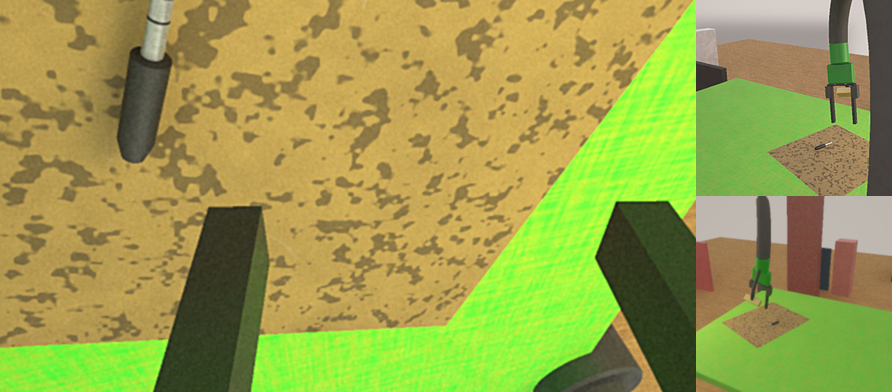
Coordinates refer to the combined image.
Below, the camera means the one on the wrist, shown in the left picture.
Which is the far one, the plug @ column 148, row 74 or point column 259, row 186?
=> Point column 259, row 186
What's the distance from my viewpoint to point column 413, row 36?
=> 18.4 centimetres
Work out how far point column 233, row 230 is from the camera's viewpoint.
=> 8.9 centimetres
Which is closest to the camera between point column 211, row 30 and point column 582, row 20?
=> Point column 211, row 30
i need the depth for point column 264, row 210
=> 22.8 centimetres
